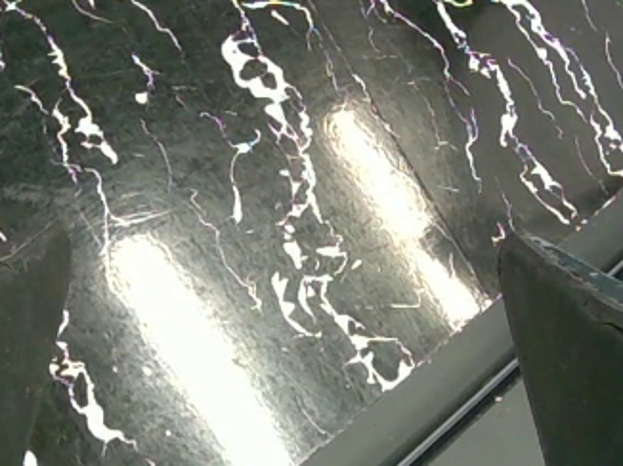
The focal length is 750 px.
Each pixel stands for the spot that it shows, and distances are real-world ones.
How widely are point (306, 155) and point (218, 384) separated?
0.413 feet

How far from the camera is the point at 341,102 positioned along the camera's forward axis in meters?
0.410

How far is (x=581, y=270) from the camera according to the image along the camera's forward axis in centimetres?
12.3

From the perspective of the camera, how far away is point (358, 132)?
0.412 metres

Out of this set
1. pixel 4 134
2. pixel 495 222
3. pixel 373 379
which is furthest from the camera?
pixel 495 222

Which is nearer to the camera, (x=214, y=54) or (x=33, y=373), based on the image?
(x=33, y=373)

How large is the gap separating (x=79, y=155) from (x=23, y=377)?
0.244 metres

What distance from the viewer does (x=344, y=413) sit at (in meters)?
0.392

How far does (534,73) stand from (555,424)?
375mm

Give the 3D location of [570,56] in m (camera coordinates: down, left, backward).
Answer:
(-0.115, -0.168, -0.476)

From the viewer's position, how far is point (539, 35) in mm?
468

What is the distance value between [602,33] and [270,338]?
304 mm

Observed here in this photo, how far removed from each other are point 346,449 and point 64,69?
23.8 cm

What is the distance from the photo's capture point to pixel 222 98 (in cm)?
38.4

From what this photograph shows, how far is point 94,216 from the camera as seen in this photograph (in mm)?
354

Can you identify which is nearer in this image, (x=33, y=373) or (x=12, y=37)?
(x=33, y=373)

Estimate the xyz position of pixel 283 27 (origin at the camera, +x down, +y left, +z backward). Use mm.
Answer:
(-113, 15, -401)

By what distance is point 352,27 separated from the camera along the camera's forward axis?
1.370ft

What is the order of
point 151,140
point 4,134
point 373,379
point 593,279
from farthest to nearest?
point 373,379 > point 151,140 > point 4,134 > point 593,279

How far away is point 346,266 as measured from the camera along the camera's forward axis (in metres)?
0.401

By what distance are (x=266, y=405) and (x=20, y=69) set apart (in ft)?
0.665

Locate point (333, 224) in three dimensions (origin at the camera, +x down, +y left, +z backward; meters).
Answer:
(-0.005, -0.012, -0.400)
